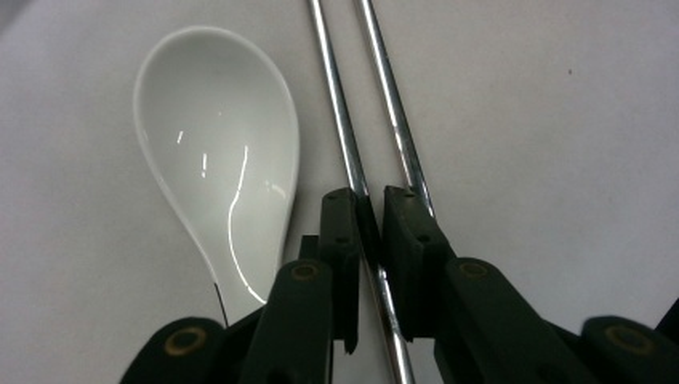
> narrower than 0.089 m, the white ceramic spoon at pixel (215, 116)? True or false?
true
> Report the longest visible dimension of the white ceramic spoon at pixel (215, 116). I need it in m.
0.066 m
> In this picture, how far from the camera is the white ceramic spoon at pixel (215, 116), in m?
0.100 m
